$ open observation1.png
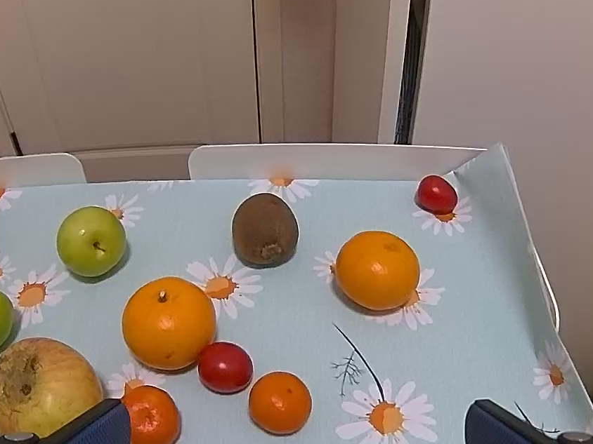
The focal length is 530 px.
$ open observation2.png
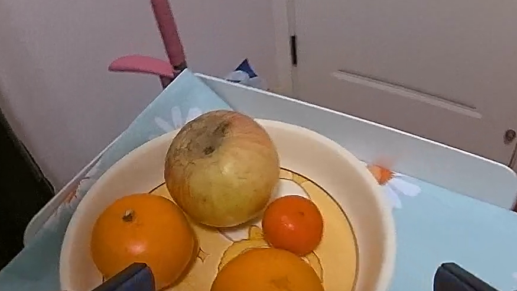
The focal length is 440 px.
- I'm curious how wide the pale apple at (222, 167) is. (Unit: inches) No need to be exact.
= 3
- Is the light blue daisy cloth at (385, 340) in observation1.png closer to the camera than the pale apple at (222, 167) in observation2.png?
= No
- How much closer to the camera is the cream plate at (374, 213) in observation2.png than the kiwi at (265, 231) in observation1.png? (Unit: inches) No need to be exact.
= 5
